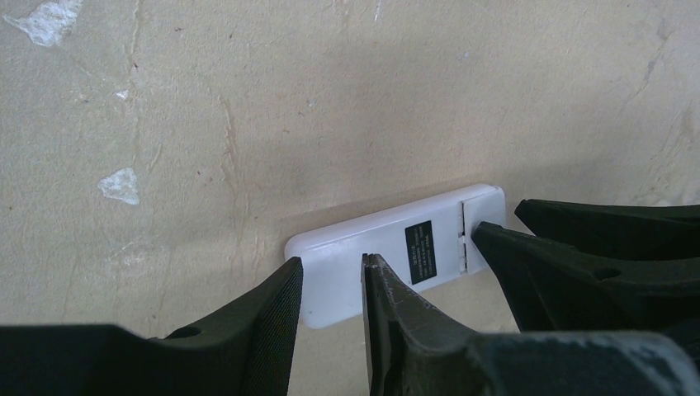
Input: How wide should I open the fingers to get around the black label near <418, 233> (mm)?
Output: 16 mm
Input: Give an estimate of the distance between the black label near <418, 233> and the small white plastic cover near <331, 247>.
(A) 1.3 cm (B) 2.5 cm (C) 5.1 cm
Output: C
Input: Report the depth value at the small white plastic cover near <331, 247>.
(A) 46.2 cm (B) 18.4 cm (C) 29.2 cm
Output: B
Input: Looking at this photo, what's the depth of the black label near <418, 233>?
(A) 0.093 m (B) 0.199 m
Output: B
